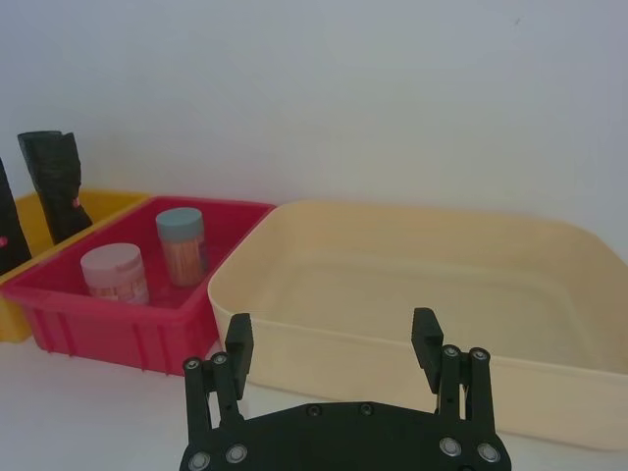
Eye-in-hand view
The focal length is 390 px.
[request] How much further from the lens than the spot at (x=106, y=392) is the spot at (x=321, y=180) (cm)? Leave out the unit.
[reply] 18.7
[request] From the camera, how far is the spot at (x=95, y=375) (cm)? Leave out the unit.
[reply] 34.4
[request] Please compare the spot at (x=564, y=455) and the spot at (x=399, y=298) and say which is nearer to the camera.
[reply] spot at (x=564, y=455)
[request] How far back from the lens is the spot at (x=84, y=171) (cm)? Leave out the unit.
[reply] 62.2
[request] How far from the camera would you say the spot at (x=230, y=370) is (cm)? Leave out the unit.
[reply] 14.2
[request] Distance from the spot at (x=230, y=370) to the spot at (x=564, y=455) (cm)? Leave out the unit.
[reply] 26.6
